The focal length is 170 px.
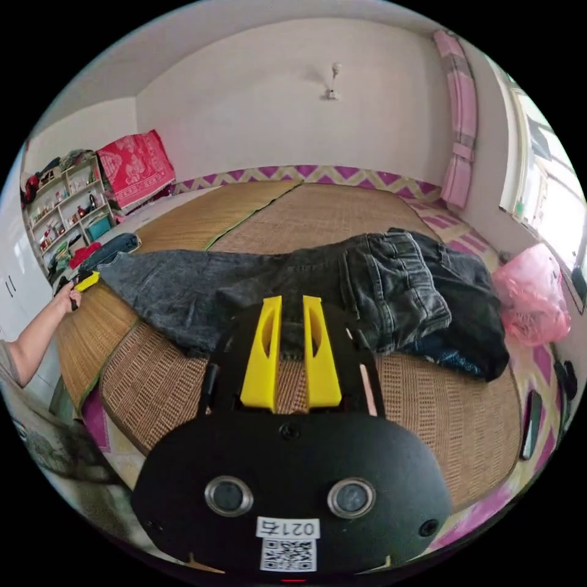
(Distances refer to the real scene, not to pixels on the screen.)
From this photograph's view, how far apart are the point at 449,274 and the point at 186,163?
3.88 m

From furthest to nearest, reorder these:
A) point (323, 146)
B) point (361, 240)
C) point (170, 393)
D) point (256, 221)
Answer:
point (323, 146)
point (256, 221)
point (361, 240)
point (170, 393)

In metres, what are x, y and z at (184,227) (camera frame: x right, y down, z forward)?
(-0.795, -0.540, 1.058)

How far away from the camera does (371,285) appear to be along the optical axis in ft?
1.33

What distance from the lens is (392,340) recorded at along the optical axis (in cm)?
35.6

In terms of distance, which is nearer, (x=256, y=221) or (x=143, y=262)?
(x=143, y=262)

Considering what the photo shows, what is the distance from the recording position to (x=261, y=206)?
1.22 metres

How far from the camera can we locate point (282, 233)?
87.6cm

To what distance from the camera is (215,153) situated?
6.716ft

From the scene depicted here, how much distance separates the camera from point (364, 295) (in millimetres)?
401

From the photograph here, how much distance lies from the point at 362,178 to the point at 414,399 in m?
2.48

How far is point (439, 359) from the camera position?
357 mm

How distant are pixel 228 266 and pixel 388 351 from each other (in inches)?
24.24

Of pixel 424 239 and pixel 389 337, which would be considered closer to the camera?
pixel 389 337

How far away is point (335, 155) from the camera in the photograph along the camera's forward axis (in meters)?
1.76

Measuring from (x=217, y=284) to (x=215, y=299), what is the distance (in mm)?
90

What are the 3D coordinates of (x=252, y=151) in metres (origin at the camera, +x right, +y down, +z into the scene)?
(-0.613, -2.200, 1.964)

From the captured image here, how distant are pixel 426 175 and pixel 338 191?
1.32 meters

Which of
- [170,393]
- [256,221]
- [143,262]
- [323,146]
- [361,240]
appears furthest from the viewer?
[323,146]

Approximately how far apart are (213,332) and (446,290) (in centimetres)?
67.4

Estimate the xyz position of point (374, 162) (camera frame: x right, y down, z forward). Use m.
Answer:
(1.015, -1.769, 1.669)

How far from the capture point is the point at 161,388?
34.3 centimetres

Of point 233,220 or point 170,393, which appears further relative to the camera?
point 233,220
